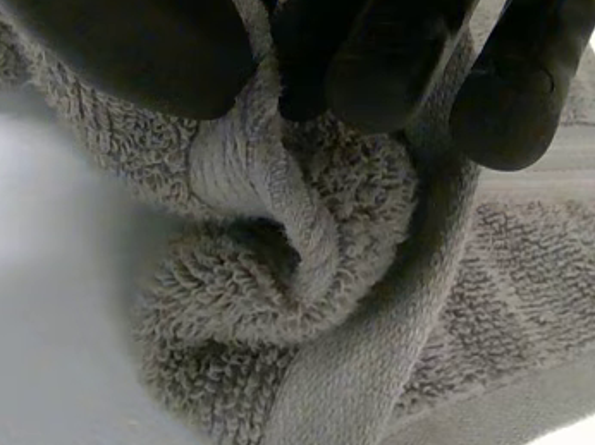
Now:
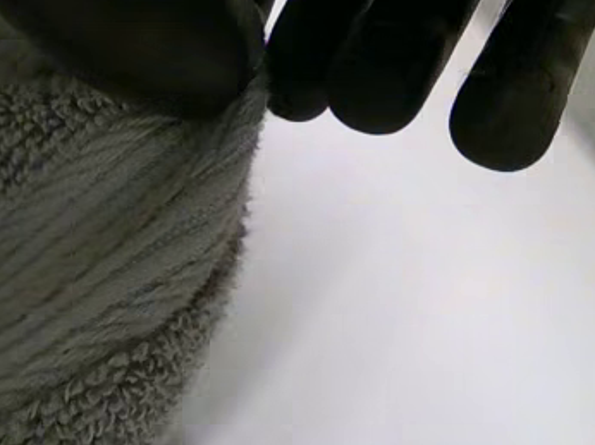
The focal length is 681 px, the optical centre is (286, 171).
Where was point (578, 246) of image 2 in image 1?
out of view
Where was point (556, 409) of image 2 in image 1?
out of view
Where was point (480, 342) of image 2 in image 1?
out of view
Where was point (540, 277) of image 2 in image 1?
out of view
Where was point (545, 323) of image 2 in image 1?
out of view
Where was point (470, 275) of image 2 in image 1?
out of view
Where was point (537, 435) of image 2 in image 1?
out of view
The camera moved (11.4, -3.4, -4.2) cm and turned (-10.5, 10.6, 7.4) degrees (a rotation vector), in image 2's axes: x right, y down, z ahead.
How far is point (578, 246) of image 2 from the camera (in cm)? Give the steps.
Match in image 1: out of view, so can't triangulate
Estimated depth: about 48.8 cm
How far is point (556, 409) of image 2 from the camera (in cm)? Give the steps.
Match in image 1: out of view, so can't triangulate
Estimated depth: about 37.6 cm
